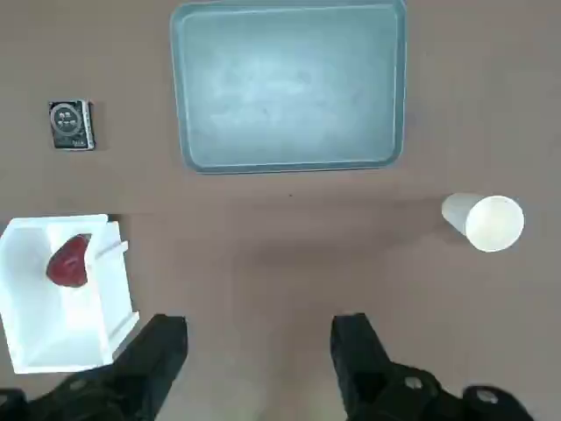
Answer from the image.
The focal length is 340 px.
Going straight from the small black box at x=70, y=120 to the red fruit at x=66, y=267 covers 0.228 meters.
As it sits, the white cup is 0.101 meters tall.
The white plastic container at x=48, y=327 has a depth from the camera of 0.586 meters.
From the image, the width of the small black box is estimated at 0.061 meters.
